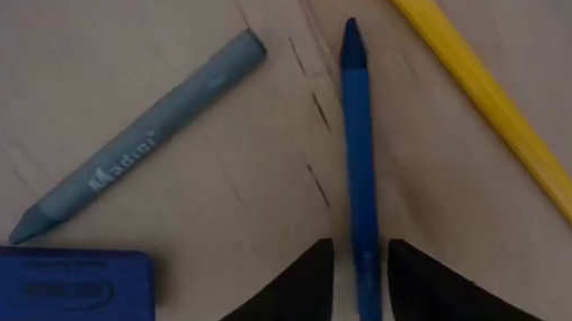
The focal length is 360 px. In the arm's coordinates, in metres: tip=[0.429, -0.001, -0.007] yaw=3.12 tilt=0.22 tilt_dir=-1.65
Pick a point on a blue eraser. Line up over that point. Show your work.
Blue eraser: pixel (66, 284)
Going straight down, the gripper lands at: (367, 259)
Offset right in the picture ~ -0.085 m
Offset up in the picture ~ -0.005 m
Picture right, in the arm's axes = (cos(yaw), sin(yaw)) = (cos(3.12), sin(3.12)) = (-1.000, 0.022)
Picture up, in the arm's axes = (-sin(yaw), cos(yaw)) = (-0.022, -1.000)
Move = offset right * picture right + offset up * picture up = -0.085 * (-1.000, 0.022) + (-0.005) * (-0.022, -1.000) = (0.085, 0.003) m
Goal = tip + move = (0.429, -0.001) + (0.085, 0.003) = (0.514, 0.002) m
Length of the move = sqrt(0.085**2 + 0.003**2) = 0.085 m
Lined up to begin with (within 0.02 m)? 0.085 >= 0.02, so no
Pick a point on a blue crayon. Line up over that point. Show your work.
Blue crayon: pixel (359, 159)
Going straight down, the gripper lands at: (367, 259)
Offset right in the picture ~ -0.003 m
Offset up in the picture ~ 0.030 m
Picture right, in the arm's axes = (cos(yaw), sin(yaw)) = (cos(3.12), sin(3.12)) = (-1.000, 0.022)
Picture up, in the arm's axes = (-sin(yaw), cos(yaw)) = (-0.022, -1.000)
Move = offset right * picture right + offset up * picture up = -0.003 * (-1.000, 0.022) + 0.030 * (-0.022, -1.000) = (0.002, -0.030) m
Goal = tip + move = (0.429, -0.001) + (0.002, -0.030) = (0.431, -0.031) m
Length of the move = sqrt(0.002**2 + (-0.030)**2) = 0.030 m
Lined up to begin with (within 0.02 m)? 0.030 >= 0.02, so no
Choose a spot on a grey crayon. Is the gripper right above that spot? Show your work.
Grey crayon: pixel (137, 137)
Going straight down, the gripper lands at: (367, 259)
Offset right in the picture ~ -0.063 m
Offset up in the picture ~ 0.037 m
Picture right, in the arm's axes = (cos(yaw), sin(yaw)) = (cos(3.12), sin(3.12)) = (-1.000, 0.022)
Picture up, in the arm's axes = (-sin(yaw), cos(yaw)) = (-0.022, -1.000)
Move = offset right * picture right + offset up * picture up = -0.063 * (-1.000, 0.022) + 0.037 * (-0.022, -1.000) = (0.062, -0.038) m
Goal = tip + move = (0.429, -0.001) + (0.062, -0.038) = (0.491, -0.039) m
Length of the move = sqrt(0.062**2 + (-0.038)**2) = 0.073 m
Lined up (within 0.02 m)? 0.073 >= 0.02, so no
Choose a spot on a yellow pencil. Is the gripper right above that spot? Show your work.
Yellow pencil: pixel (500, 119)
Going straight down, the gripper lands at: (367, 259)
Offset right in the picture ~ 0.037 m
Offset up in the picture ~ 0.042 m
Picture right, in the arm's axes = (cos(yaw), sin(yaw)) = (cos(3.12), sin(3.12)) = (-1.000, 0.022)
Picture up, in the arm's axes = (-sin(yaw), cos(yaw)) = (-0.022, -1.000)
Move = offset right * picture right + offset up * picture up = 0.037 * (-1.000, 0.022) + 0.042 * (-0.022, -1.000) = (-0.038, -0.041) m
Goal = tip + move = (0.429, -0.001) + (-0.038, -0.041) = (0.391, -0.042) m
Length of the move = sqrt((-0.038)**2 + (-0.041)**2) = 0.056 m
Lined up (within 0.02 m)? 0.056 >= 0.02, so no
